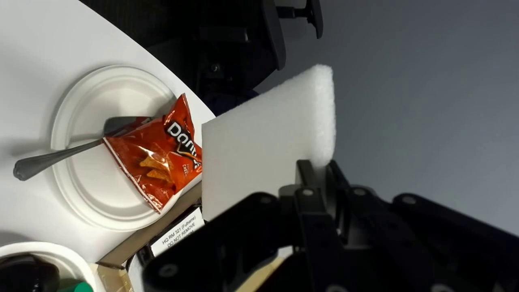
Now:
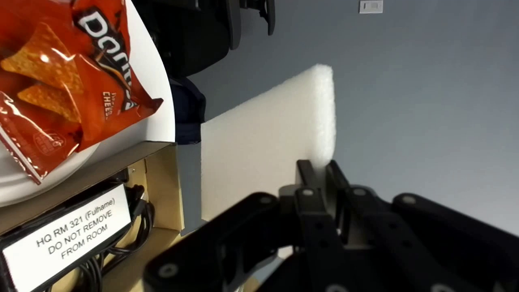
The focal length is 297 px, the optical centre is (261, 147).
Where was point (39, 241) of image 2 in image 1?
[163, 241]
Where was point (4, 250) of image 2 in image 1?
[151, 246]
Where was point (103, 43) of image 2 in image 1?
[180, 138]
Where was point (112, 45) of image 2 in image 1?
[184, 138]
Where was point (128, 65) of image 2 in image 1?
[193, 146]
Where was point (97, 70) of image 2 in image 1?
[178, 156]
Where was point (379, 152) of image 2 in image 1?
[442, 136]
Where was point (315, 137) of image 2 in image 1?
moved
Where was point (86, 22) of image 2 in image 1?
[171, 130]
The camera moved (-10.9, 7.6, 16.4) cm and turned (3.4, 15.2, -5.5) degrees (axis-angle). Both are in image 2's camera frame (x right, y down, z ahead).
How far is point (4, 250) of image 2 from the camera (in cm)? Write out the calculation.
In image 1: (151, 246)
Lens distortion: small
Without the rotation = (151, 246) rotated by (-3.4, -15.2, 5.5) degrees = (32, 266)
Disparity in x = 32 - 4 = 28 px
Pixels from centre = 32 - 261 = -229 px
Depth = (focal length × move right - pixels from centre × move ahead) / disparity = (297 × (-10.9) - (-229) × 16.4) / 28 = (-3237.3 - (-3755.6)) / 28 = 518.3 / 28 = 18.5 cm
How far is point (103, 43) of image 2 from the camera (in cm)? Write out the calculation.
In image 1: (180, 138)
Lens distortion: small
Without the rotation = (180, 138) rotated by (-3.4, -15.2, 5.5) degrees = (87, 143)
Disparity in y = 143 - 43 = 100 px
Pixels from centre = 143 - 147 = -4 px
Depth = (focal length × move down - pixels from centre × move ahead) / disparity = (297 × 7.6 - (-4) × 16.4) / 100 = (2257.2 - (-65.6)) / 100 = 2322.8 / 100 = 23.2 cm
